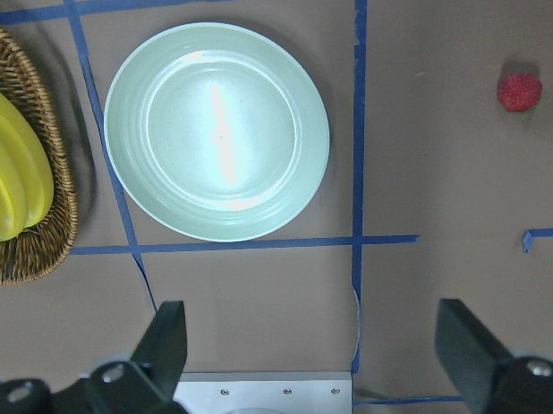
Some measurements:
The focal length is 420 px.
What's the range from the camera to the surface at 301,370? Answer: 20.4 inches
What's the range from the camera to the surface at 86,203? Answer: 16.9 inches
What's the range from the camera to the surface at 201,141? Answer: 15.1 inches
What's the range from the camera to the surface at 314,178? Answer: 14.9 inches
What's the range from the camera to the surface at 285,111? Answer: 14.4 inches
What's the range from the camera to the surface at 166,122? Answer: 14.9 inches
